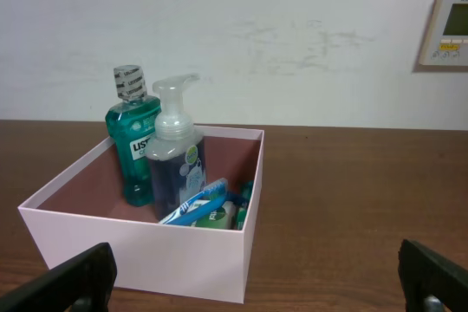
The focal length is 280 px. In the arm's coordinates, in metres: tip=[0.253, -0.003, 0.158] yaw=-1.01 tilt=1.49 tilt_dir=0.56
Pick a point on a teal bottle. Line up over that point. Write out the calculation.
Teal bottle: at (132, 115)
Where the gripper would land: below the picture
Gap right in the picture ≈ -0.137 m
Gap up in the picture ≈ 0.240 m
Picture right, in the arm's axes = (cos(yaw), sin(yaw)) = (cos(-1.01), sin(-1.01)) = (0.532, -0.847)
Picture up, in the arm's axes = (-sin(yaw), cos(yaw)) = (0.847, 0.532)
Move = gap right · picture right + gap up · picture up = -0.137 · (0.532, -0.847) + 0.240 · (0.847, 0.532) = (0.130, 0.244) m
New position = tip + move = (0.253, -0.003) + (0.130, 0.244) = (0.383, 0.241) m
Length of the move = √(0.130² + 0.244²) = 0.276 m
Lined up before moving (within 0.02 m)? 0.276 ≥ 0.02, so no
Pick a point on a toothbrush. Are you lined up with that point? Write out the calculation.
Toothbrush: at (214, 191)
Where the gripper would land: below the picture
Gap right in the picture ≈ -0.043 m
Gap up in the picture ≈ 0.224 m
Picture right, in the arm's axes = (cos(yaw), sin(yaw)) = (cos(-1.01), sin(-1.01)) = (0.532, -0.847)
Picture up, in the arm's axes = (-sin(yaw), cos(yaw)) = (0.847, 0.532)
Move = gap right · picture right + gap up · picture up = -0.043 · (0.532, -0.847) + 0.224 · (0.847, 0.532) = (0.167, 0.156) m
New position = tip + move = (0.253, -0.003) + (0.167, 0.156) = (0.420, 0.153) m
Length of the move = √(0.167² + 0.156²) = 0.229 m
Lined up (within 0.02 m)? 0.229 ≥ 0.02, so no
